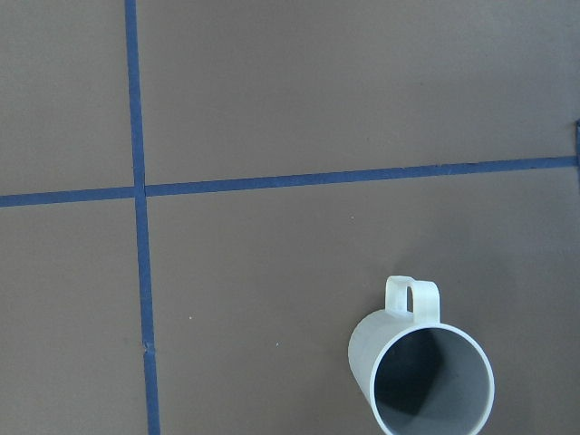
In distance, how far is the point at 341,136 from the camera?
378 mm

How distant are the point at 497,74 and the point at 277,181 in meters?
0.224

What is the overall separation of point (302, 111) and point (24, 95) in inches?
9.75

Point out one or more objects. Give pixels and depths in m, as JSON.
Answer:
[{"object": "cup", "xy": [421, 371], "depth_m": 0.358}]

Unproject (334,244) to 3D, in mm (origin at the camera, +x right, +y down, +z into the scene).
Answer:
(39, 21, 371)

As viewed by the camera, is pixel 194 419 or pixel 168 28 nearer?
pixel 194 419

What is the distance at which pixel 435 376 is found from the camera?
1.131ft

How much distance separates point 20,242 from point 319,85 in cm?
29.7

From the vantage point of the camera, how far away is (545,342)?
1.208ft

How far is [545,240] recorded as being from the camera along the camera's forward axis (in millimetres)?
375

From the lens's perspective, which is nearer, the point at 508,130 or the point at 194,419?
the point at 194,419

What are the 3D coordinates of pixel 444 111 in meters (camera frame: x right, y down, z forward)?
(0.139, -0.098, 0.381)

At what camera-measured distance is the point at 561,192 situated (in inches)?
14.87

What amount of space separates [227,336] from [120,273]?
0.355 ft

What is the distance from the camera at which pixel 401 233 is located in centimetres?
37.3

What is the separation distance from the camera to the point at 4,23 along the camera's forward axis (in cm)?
37.8

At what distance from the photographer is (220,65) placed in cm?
38.0
